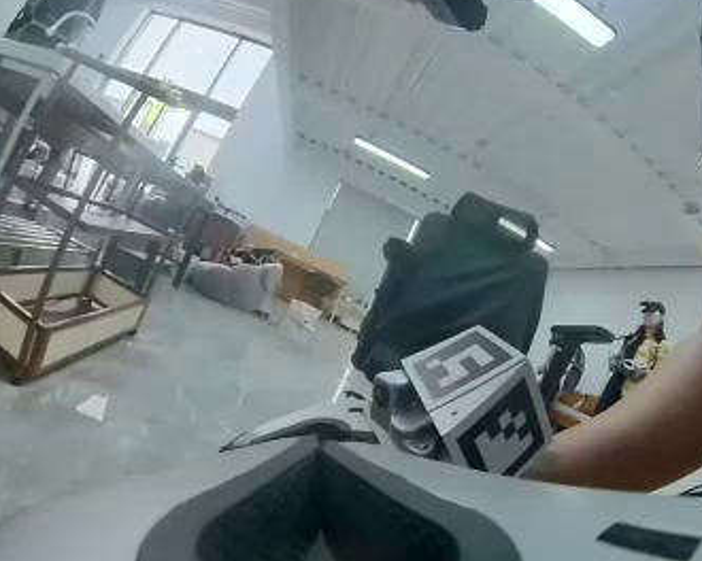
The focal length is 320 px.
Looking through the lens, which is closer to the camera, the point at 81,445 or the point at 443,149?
the point at 81,445

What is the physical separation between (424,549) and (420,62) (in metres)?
3.584

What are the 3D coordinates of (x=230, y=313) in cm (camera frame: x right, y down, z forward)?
(-98.6, 27.6, 252.4)

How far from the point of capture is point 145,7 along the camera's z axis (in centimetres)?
468.6

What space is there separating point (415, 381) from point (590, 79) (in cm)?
315.4

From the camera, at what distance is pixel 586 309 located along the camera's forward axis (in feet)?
15.730

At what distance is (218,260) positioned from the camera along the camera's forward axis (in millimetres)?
3078

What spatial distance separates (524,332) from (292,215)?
188.74 inches

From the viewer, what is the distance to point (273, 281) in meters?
2.968

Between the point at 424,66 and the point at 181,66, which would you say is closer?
the point at 424,66

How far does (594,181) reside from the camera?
3260 millimetres

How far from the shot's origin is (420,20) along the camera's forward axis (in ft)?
7.351

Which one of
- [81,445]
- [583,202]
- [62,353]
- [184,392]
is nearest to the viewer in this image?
[81,445]

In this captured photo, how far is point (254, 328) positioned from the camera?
2435 millimetres

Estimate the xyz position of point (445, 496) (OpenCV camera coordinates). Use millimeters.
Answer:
(24, 53, 71)

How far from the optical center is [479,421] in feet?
0.489

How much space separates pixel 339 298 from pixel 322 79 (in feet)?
10.874

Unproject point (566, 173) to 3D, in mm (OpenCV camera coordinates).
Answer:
(2595, -1265, 3402)

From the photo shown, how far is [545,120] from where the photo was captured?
9.119 feet

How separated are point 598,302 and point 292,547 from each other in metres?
6.090

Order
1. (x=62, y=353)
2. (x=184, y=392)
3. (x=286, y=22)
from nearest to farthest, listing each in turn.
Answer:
(x=62, y=353) < (x=184, y=392) < (x=286, y=22)

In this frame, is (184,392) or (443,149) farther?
(443,149)

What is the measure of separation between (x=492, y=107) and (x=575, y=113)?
0.823m
